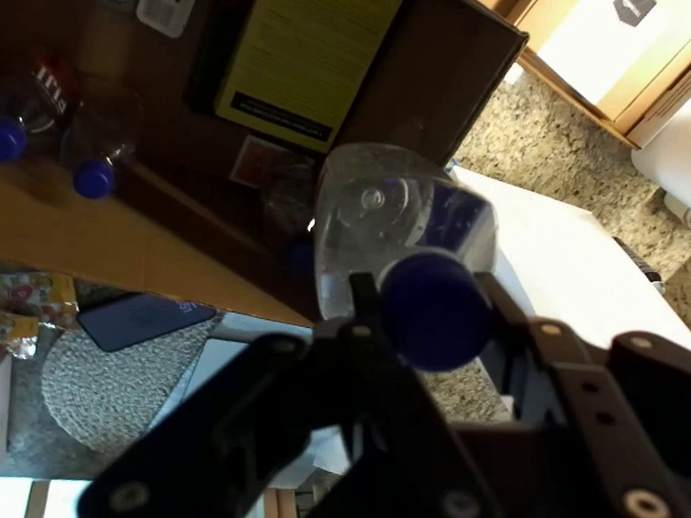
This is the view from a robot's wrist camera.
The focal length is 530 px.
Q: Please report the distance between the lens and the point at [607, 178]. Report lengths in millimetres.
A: 835
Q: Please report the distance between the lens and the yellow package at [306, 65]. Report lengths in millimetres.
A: 569
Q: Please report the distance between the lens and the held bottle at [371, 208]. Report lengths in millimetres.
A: 194
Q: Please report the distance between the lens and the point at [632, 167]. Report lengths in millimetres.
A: 831
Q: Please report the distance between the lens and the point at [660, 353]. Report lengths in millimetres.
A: 118
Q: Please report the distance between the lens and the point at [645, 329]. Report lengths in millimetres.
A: 526
